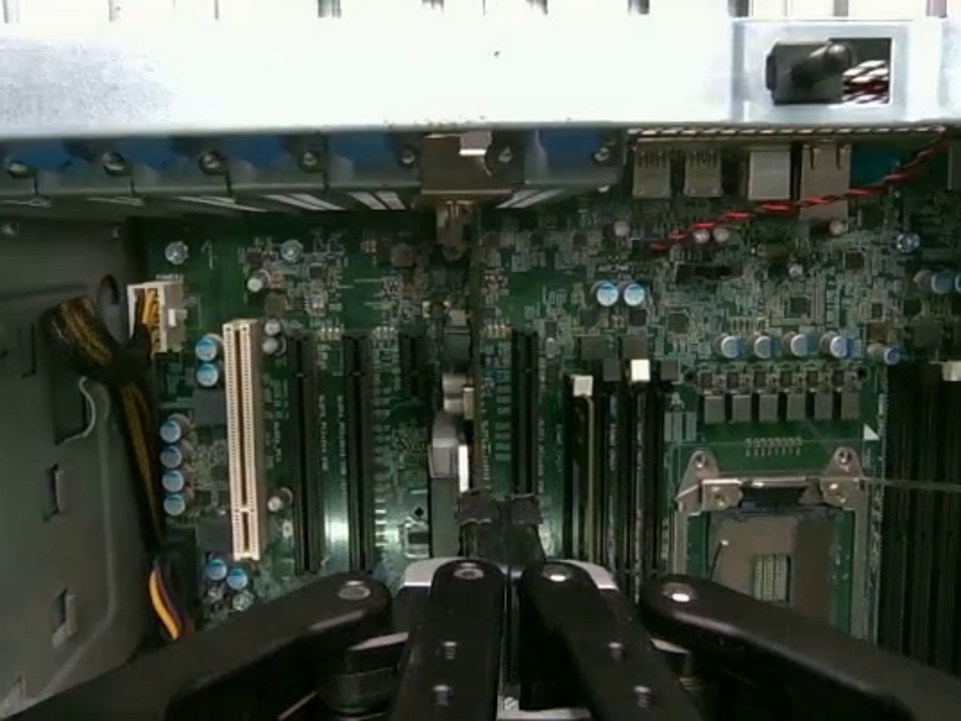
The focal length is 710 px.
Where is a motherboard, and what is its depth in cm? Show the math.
Location: (659, 358)
Edge pixels: (158, 389), (888, 389)
Apparent size = 888 - 158 = 730 px
Real size ≈ 27.4 cm
Depth = focal length * real size / apparent size = 710 * 27.4 / 730 = 26.6 cm
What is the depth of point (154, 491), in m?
0.255
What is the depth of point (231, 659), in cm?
8.3
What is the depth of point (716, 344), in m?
0.261
